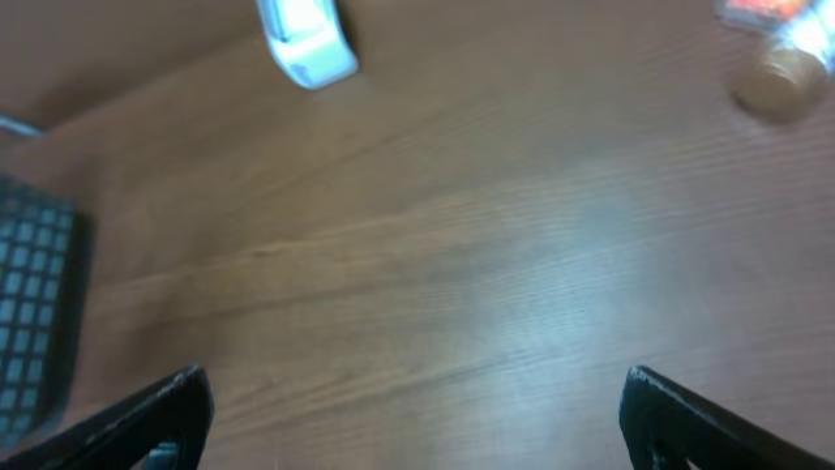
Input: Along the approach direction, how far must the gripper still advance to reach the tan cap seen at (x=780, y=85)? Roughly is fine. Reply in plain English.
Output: It's 11 inches.
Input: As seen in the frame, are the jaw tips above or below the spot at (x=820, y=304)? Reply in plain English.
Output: The jaw tips appear below the spot at (x=820, y=304) in the frame.
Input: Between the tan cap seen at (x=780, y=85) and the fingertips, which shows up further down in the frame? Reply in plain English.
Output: In the frame, the fingertips appear further down.
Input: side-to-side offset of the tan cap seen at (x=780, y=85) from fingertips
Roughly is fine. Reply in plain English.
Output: 11 inches to the right to line up with the tan cap seen at (x=780, y=85).
